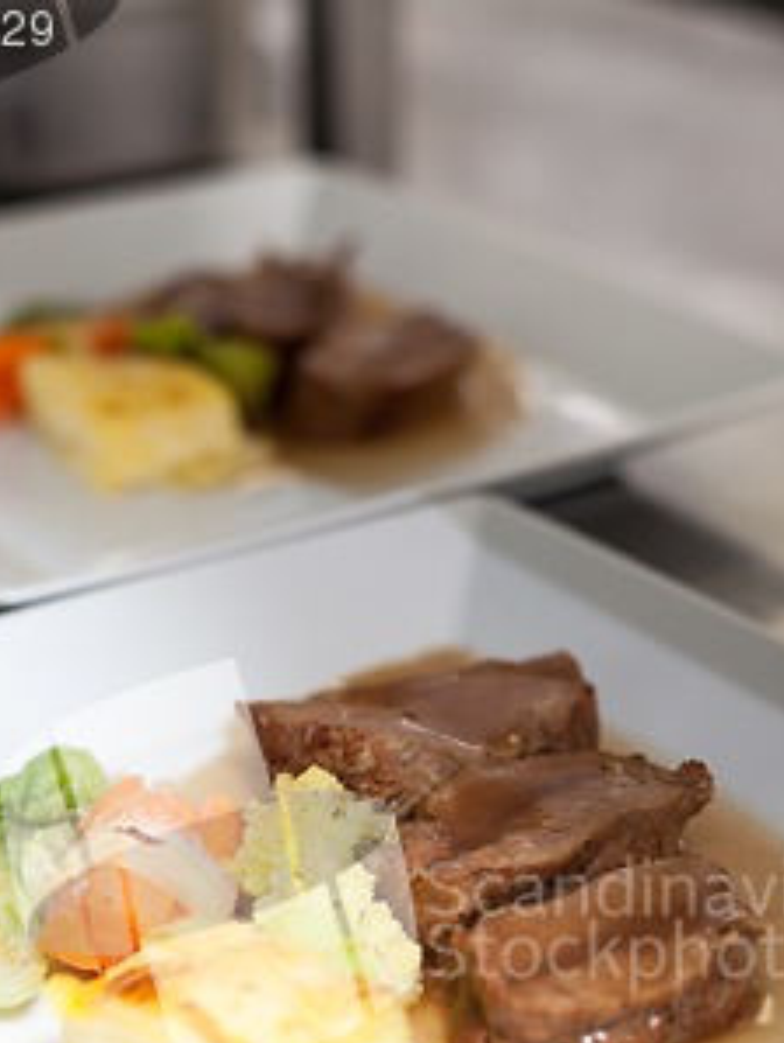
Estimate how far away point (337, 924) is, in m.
0.757
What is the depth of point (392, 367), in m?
1.032
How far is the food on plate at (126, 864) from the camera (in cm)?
77.5
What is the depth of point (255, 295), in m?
1.074
